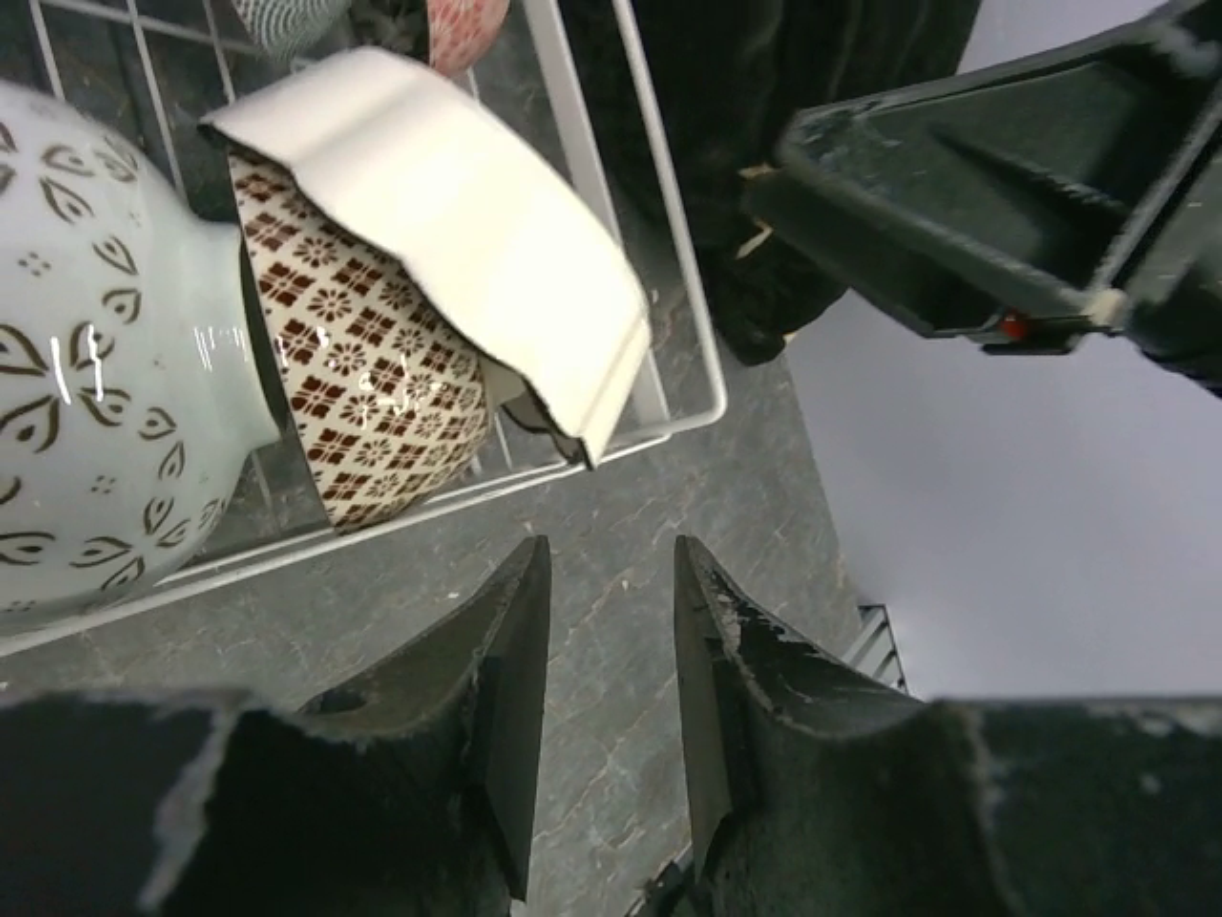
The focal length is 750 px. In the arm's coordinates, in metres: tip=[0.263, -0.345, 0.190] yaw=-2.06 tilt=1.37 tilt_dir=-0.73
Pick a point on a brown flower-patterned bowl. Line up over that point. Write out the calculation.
Brown flower-patterned bowl: pixel (384, 386)
Going straight down, the gripper lands at: (222, 640)
Gap right in the picture ≈ -0.026 m (as if seen from straight overhead; perspective puts the point's pixel right of the landing spot)
Gap up in the picture ≈ 0.043 m
Picture right, in the arm's axes = (cos(yaw), sin(yaw)) = (cos(-2.06), sin(-2.06)) = (-0.470, -0.883)
Picture up, in the arm's axes = (-sin(yaw), cos(yaw)) = (0.883, -0.470)
Move = gap right · picture right + gap up · picture up = -0.026 · (-0.470, -0.883) + 0.043 · (0.883, -0.470) = (0.050, 0.003) m
Target = tip + move = (0.263, -0.345) + (0.050, 0.003) = (0.313, -0.342) m
Length of the move = √(0.050² + 0.003²) = 0.050 m
Lined up already (within 0.02 m)? 0.050 ≥ 0.02, so no
